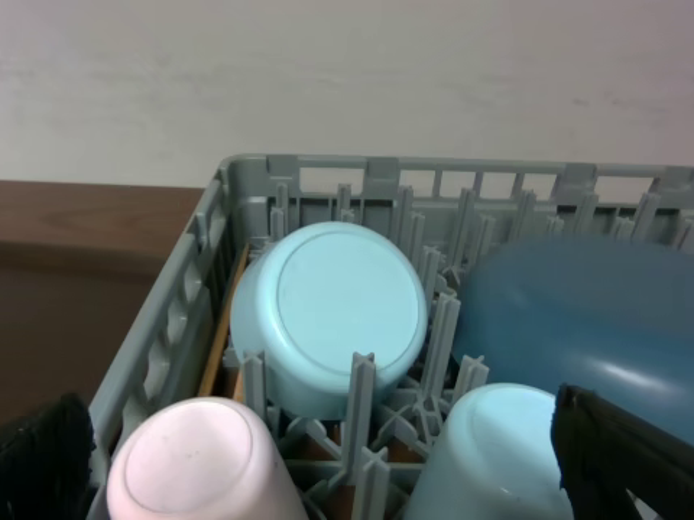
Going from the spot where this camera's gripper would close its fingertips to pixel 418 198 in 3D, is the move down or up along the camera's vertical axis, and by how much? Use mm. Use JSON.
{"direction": "up", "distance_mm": 94}

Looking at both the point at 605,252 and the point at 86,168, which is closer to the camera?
the point at 605,252

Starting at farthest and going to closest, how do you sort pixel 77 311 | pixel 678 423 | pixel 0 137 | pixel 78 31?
1. pixel 0 137
2. pixel 78 31
3. pixel 77 311
4. pixel 678 423

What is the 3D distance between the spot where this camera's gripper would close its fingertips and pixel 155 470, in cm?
8.3

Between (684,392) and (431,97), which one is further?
(431,97)

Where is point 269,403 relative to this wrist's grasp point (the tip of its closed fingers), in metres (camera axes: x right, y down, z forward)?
(-0.039, 0.051, 0.182)

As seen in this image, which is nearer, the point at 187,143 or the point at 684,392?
the point at 684,392

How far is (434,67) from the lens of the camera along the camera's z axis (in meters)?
0.543

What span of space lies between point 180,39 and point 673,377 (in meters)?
0.550

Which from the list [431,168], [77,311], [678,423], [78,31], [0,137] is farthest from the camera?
[0,137]

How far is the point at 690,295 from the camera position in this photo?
275 millimetres

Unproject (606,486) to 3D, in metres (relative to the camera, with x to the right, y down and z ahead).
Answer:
(0.041, 0.036, 0.077)

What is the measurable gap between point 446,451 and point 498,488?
21 millimetres

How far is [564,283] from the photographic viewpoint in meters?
0.277

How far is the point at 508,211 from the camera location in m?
0.469

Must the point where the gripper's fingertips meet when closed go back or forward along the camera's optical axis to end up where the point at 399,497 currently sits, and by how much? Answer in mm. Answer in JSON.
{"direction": "forward", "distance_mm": 148}

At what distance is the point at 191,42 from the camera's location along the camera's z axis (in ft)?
1.730

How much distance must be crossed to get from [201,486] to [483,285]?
0.649 ft

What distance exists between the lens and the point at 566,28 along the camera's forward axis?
1.723 feet

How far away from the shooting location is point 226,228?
15.60 inches

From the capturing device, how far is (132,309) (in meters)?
0.381

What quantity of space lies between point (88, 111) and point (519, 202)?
1.699 ft

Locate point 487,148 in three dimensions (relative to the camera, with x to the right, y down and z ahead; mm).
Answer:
(172, -138, 590)

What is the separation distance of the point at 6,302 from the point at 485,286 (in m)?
0.384

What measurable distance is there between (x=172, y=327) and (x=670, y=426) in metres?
0.248

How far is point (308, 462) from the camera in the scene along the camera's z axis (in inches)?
10.02

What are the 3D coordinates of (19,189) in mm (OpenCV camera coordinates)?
(-424, -91, 572)
